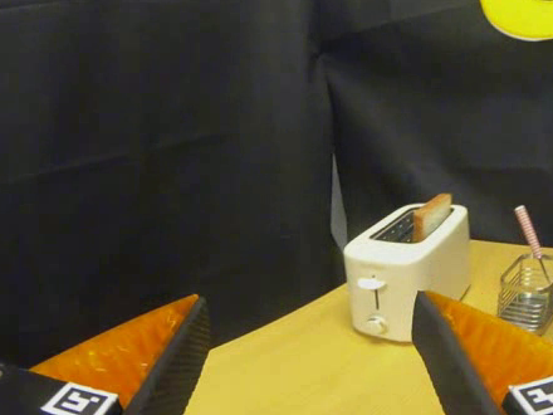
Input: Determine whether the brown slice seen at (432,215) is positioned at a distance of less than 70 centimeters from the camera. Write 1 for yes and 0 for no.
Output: 1
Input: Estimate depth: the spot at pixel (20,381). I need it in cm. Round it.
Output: 8
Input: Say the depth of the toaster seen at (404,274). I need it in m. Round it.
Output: 0.46
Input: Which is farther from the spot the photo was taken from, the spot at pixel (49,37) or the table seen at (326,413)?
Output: spot at pixel (49,37)
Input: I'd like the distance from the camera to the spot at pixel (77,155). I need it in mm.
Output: 705
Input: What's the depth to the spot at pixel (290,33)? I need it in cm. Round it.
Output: 90
